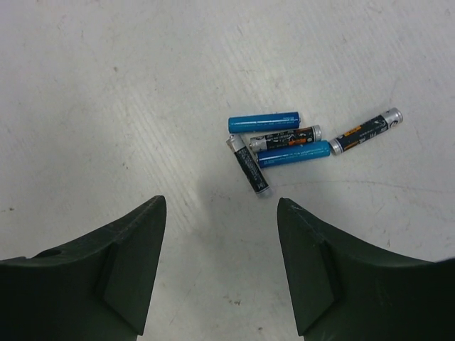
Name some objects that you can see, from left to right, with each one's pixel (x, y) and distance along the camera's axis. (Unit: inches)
black battery: [252, 172], 6.8 in
blue battery: [271, 122], 6.6 in
black battery: [296, 137], 6.6 in
blue battery: [321, 148], 6.5 in
black battery: [383, 122], 6.3 in

